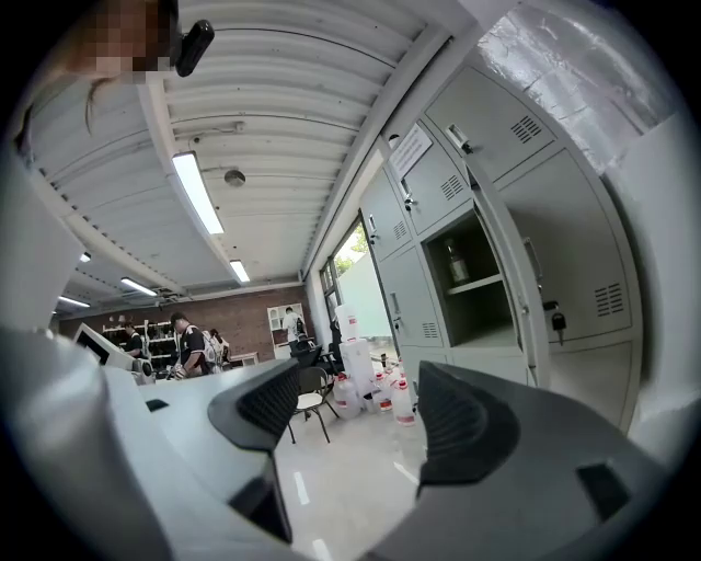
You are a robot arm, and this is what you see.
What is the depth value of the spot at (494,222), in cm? Around 26.9 centimetres
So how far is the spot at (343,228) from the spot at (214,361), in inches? Around 104.7 inches
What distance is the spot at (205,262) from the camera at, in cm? Around 278.0 centimetres
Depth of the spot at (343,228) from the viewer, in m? Around 2.677 metres
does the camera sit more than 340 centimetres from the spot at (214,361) No
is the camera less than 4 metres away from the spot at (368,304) Yes
